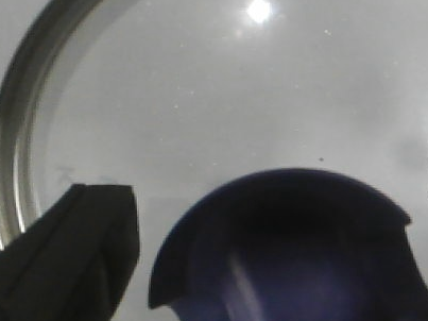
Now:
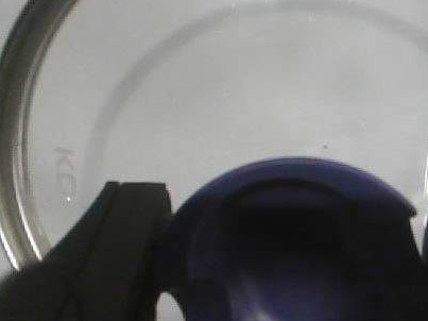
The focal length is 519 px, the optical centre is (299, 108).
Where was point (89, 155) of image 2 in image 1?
[42, 125]
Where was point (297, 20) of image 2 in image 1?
out of view
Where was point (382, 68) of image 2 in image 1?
[419, 12]
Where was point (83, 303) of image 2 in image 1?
on the gripper
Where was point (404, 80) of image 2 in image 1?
out of view
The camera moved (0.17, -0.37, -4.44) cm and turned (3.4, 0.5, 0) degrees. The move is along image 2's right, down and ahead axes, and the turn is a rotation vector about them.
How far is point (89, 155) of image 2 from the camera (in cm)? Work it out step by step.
In image 1: (42, 125)
Lens distortion: small
Without the rotation = (42, 125) rotated by (-3.4, -0.5, 0) degrees = (35, 156)
Parallax in x = 35 - 89 = -54 px
Pixels from centre = 35 - 299 = -264 px
Depth = (focal length * move right - pixels from centre * move ahead) / parallax = (519 * 0.17 - (-264) * (-4.44)) / (-54) = (88.23 - 1172.16) / (-54) = -1083.93 / (-54) = 20.1 cm
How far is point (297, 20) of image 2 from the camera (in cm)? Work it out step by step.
In image 1: out of view, so can't triangulate
Depth by eye: about 19.3 cm
